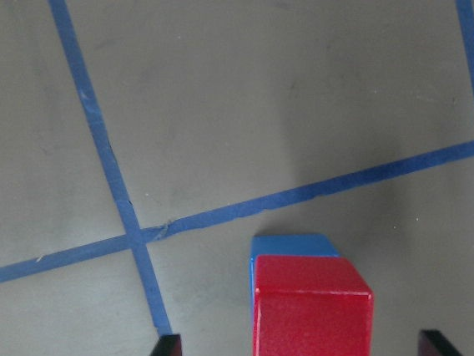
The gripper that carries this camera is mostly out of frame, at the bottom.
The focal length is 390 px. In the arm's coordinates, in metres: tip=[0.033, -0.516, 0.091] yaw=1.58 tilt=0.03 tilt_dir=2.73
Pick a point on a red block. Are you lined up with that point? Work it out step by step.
Red block: pixel (312, 300)
Where the gripper would land: (297, 339)
Offset right in the image ~ 0.007 m
Offset up in the image ~ 0.017 m
Image right, in the arm's axes = (cos(yaw), sin(yaw)) = (cos(1.58), sin(1.58)) = (-0.009, 1.000)
Image up, in the arm's axes = (-sin(yaw), cos(yaw)) = (-1.000, -0.009)
Move = offset right * image right + offset up * image up = 0.007 * (-0.009, 1.000) + 0.017 * (-1.000, -0.009) = (-0.017, 0.007) m
New position = tip + move = (0.033, -0.516) + (-0.017, 0.007) = (0.016, -0.509) m
Length of the move = sqrt((-0.017)**2 + 0.007**2) = 0.018 m
Lined up (within 0.02 m)? 0.018 < 0.02, so yes
